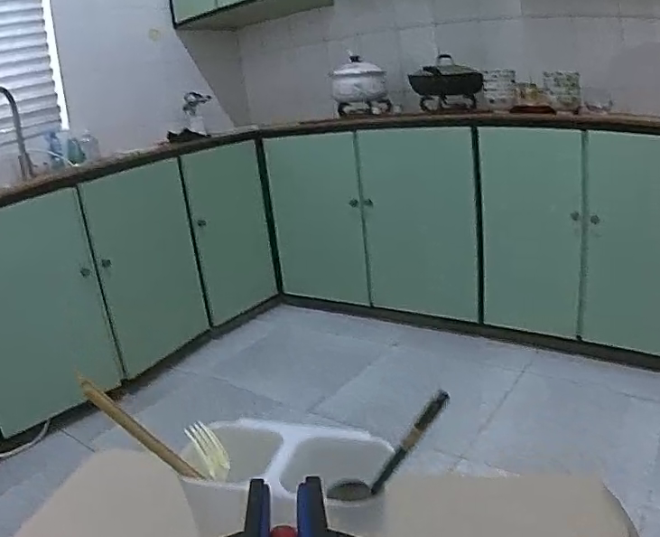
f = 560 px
If I'm looking through this camera, how far away is pixel <265, 248> in feet? Tell me briefly.
Answer: 7.9 ft.
What's the z-distance of the wooden-handled fork at <206, 451> from the camera in feet? Tell me briefly.
Answer: 1.3 ft, roughly.
please estimate depth for pixel <403, 342>
(in feet) Tell me briefly.
Answer: 6.6 ft, roughly.
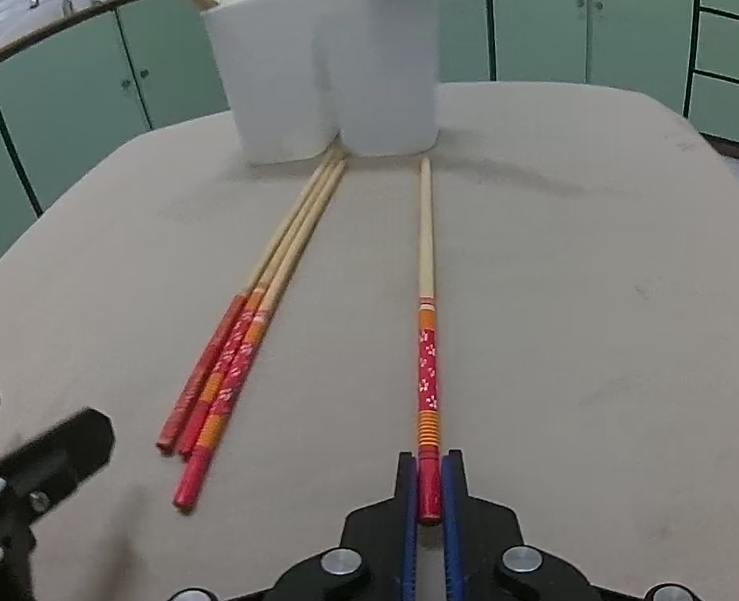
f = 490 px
If I'm looking through this camera, how far away is the table at <667, 356> in feet? Tell me briefly.
Answer: 0.5 ft.
What's the z-distance of the single chopstick at <426, 292> from the camera in feet? Tell me briefly.
Answer: 0.6 ft, roughly.
please estimate depth for pixel <191, 513>
(in feet) Tell me briefly.
Answer: 0.4 ft, roughly.
